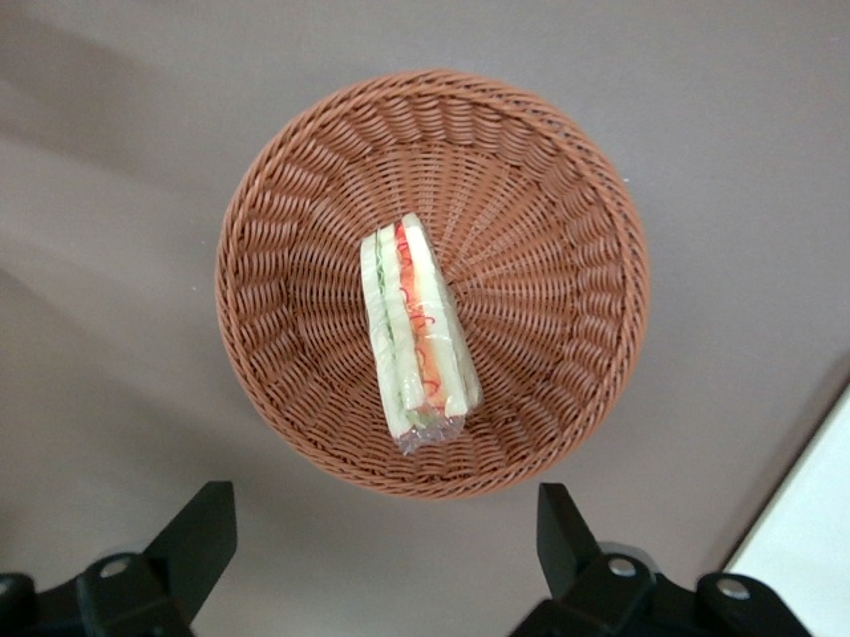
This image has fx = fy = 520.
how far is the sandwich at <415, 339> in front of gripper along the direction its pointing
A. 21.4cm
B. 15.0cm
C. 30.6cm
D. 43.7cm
B.
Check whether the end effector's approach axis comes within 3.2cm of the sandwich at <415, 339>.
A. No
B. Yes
B.
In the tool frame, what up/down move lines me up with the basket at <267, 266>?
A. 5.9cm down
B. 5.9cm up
B.
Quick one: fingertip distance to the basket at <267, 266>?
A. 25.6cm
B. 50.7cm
A.
